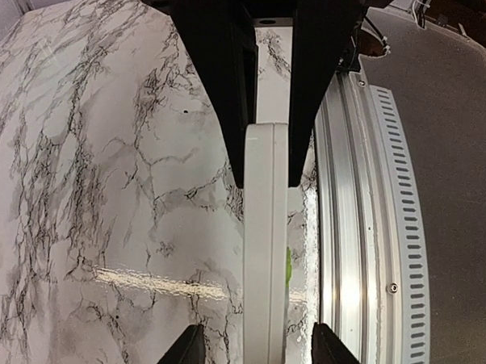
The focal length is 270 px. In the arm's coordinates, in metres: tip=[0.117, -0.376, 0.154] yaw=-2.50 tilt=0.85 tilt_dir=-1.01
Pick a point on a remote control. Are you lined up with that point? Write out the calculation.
Remote control: at (264, 254)
Going straight down, the gripper lands at: (258, 338)
Offset right in the image ~ 0.002 m
Offset up in the image ~ 0.029 m
Image right, in the arm's axes = (cos(yaw), sin(yaw)) = (cos(-2.50), sin(-2.50)) = (-0.801, -0.598)
Image up, in the arm's axes = (-sin(yaw), cos(yaw)) = (0.598, -0.801)
Move = offset right * image right + offset up * image up = 0.002 * (-0.801, -0.598) + 0.029 * (0.598, -0.801) = (0.016, -0.024) m
Target = tip + move = (0.117, -0.376) + (0.016, -0.024) = (0.133, -0.400) m
Distance to move = sqrt(0.016**2 + (-0.024)**2) = 0.029 m
Lined up (within 0.02 m)? 0.029 >= 0.02, so no
